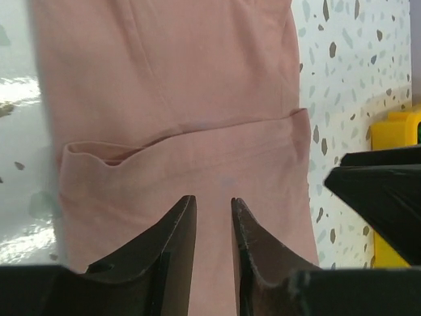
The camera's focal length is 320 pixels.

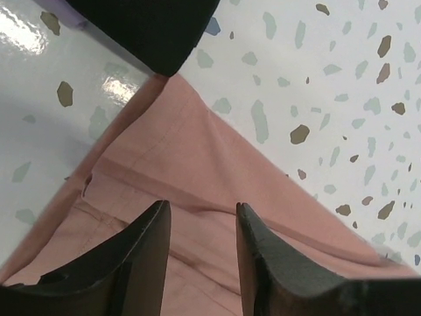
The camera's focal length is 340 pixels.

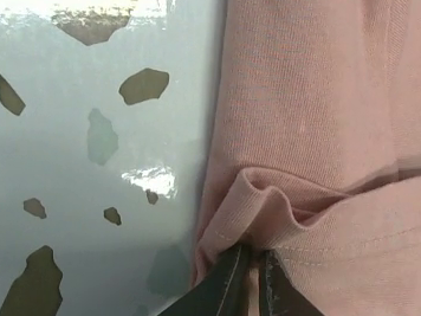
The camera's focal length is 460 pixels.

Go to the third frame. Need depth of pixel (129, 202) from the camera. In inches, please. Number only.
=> 5.0
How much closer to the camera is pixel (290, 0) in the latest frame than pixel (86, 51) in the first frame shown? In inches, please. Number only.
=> 2.3
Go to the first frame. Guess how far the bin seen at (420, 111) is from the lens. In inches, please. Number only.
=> 15.7
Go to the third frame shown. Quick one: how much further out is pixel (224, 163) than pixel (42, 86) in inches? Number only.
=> 1.1
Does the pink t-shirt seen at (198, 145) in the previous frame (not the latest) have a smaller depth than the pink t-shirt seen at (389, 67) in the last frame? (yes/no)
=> no
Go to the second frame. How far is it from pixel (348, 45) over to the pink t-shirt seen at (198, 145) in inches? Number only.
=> 5.9
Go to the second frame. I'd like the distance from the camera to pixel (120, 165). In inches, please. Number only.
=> 8.2
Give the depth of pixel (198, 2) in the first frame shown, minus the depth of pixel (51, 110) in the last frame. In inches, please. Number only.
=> 4.7
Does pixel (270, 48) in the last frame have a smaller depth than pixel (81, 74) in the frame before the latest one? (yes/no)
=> yes
